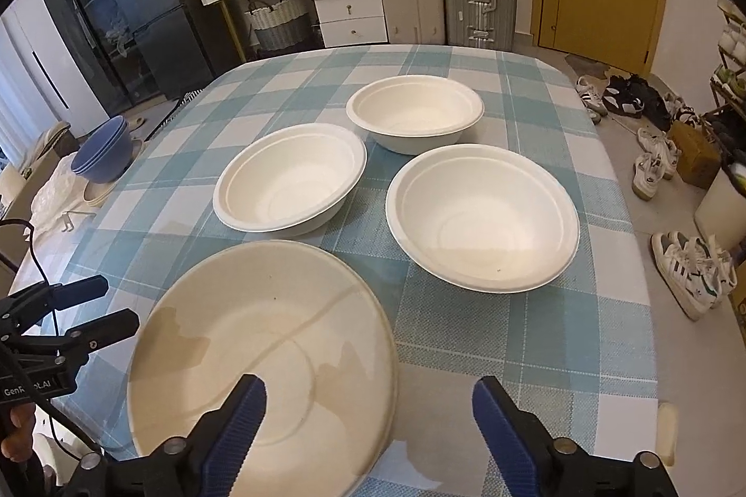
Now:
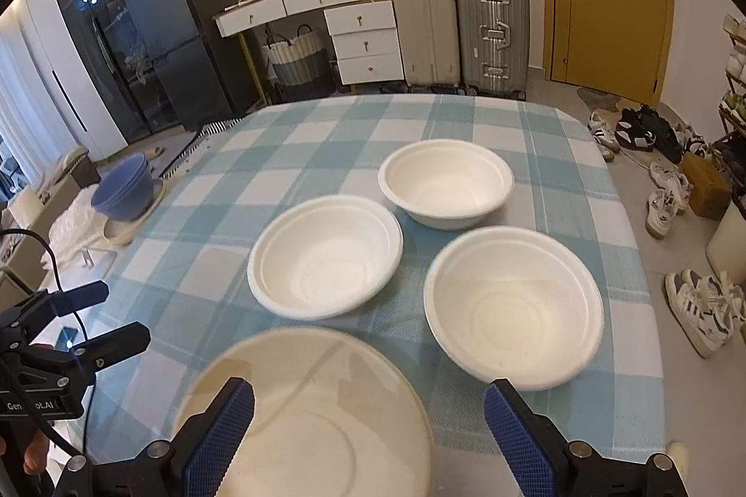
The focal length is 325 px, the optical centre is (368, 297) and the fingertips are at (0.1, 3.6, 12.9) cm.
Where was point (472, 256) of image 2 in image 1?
[439, 171]
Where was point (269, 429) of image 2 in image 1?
[226, 352]
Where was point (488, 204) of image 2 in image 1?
[456, 126]
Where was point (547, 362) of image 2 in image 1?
[521, 269]
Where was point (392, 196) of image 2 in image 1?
[358, 121]
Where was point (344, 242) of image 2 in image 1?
[310, 167]
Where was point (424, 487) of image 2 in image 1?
[388, 412]
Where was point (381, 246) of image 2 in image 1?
[345, 165]
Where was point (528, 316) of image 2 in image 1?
[499, 228]
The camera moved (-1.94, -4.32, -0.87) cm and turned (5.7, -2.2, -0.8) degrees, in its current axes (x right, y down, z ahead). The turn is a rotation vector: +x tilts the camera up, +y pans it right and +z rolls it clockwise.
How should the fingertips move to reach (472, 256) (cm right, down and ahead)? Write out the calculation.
In image 1: (439, 171)
Lens distortion: too large to triangulate
Estimated depth ≈ 26.5 cm
Right of the camera ≈ 8.8 cm
Down from the camera ≈ -3.5 cm
From the fingertips = (right, down, depth) - fingertips = (8.8, -3.5, 26.5) - (0.1, 3.6, 12.9) = (8.7, -7.1, 13.6) cm
Would the fingertips close on that exact spot? no
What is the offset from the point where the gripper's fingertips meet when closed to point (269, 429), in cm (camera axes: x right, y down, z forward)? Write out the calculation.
In image 1: (226, 352)
Lens distortion: too large to triangulate
Estimated depth ≈ 23.9 cm
Right of the camera ≈ -8.0 cm
Down from the camera ≈ 10.7 cm
From the fingertips = (right, down, depth) - fingertips = (-8.0, 10.7, 23.9) - (0.1, 3.6, 12.9) = (-8.1, 7.1, 11.0) cm
Would the fingertips close on that exact spot? no
